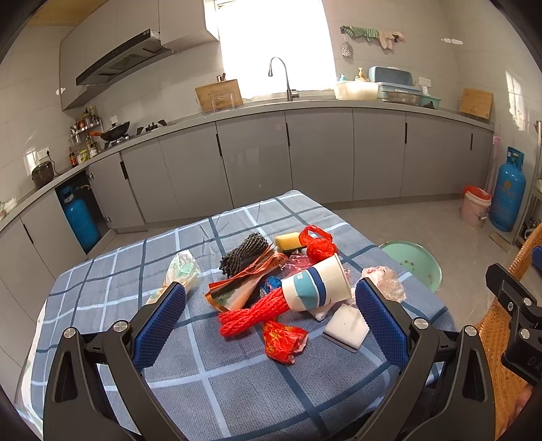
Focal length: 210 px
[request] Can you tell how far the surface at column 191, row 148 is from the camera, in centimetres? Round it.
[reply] 123 cm.
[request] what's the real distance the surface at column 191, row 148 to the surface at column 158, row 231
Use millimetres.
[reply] 763 mm.
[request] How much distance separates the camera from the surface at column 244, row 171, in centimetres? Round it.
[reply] 131 cm.
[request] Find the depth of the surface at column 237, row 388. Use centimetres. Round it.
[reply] 20 cm.
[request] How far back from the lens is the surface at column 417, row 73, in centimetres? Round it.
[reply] 123 cm.
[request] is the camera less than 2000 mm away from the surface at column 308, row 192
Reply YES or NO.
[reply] YES.
